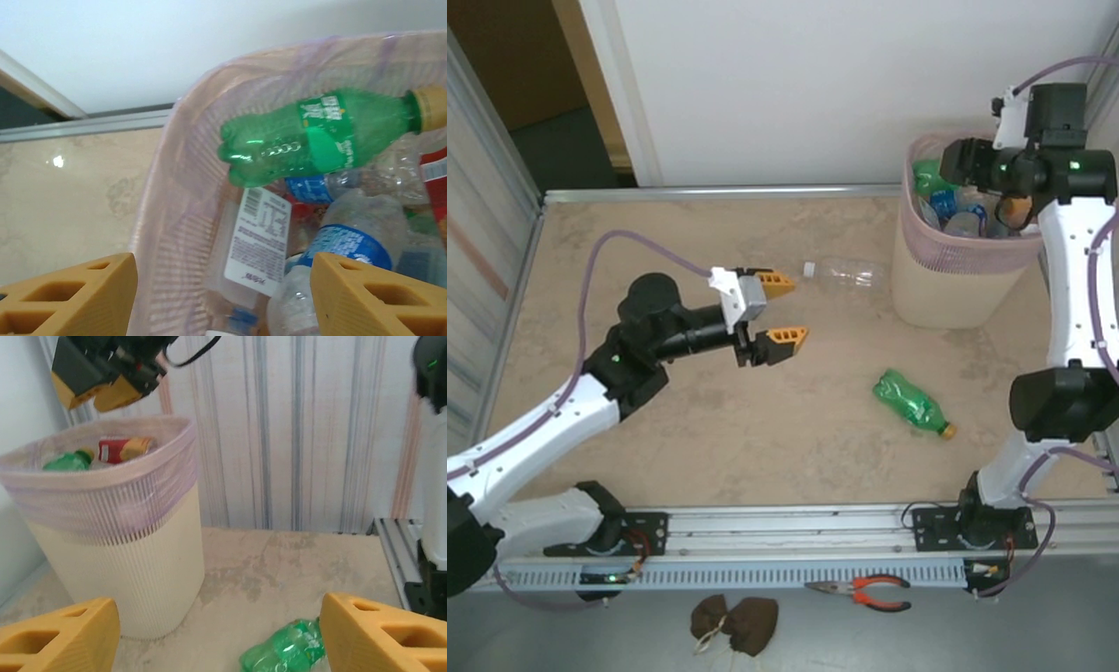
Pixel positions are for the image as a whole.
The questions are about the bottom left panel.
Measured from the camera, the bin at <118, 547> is 36.6cm away.
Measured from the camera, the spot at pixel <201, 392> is 66.4cm away.
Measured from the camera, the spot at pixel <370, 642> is 6.5cm away.
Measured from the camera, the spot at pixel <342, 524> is 73.9cm away.
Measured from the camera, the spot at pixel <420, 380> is 30.5cm away.
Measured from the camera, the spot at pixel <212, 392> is 65.8cm away.
